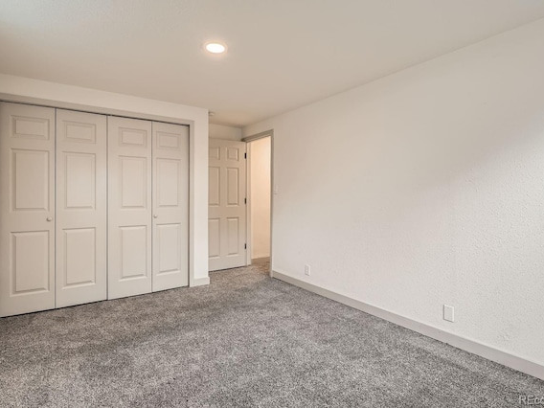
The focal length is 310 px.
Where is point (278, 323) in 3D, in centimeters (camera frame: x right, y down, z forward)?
(6, 108, 284)

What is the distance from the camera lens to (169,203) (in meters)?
3.86

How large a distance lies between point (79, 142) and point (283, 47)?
2.35m

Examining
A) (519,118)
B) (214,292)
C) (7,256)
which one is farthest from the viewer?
(214,292)

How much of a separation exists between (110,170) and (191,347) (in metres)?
2.15

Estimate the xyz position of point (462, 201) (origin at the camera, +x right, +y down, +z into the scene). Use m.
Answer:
(1.43, -0.02, 2.36)

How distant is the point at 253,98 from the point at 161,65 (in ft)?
3.73

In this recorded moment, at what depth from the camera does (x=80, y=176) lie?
330cm

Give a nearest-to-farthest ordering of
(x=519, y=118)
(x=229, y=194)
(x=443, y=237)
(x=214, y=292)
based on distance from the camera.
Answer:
(x=519, y=118) → (x=443, y=237) → (x=214, y=292) → (x=229, y=194)

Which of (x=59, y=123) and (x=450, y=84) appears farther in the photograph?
(x=59, y=123)

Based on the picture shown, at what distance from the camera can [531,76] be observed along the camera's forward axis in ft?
6.60

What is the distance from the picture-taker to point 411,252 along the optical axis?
8.90 ft

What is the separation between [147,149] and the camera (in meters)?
3.68

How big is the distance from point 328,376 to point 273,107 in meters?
3.05

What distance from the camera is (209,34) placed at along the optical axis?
2167 mm

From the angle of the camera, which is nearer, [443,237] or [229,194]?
[443,237]

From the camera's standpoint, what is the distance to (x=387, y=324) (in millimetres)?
2824

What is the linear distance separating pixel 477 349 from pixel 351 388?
3.56 feet

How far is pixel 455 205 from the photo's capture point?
7.89 feet

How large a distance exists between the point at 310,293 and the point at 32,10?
3.44m

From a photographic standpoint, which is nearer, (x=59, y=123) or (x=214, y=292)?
(x=59, y=123)

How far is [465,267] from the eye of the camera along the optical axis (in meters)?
2.35

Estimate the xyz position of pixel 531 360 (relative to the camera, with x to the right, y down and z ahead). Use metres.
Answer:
(1.67, 1.01, 2.02)
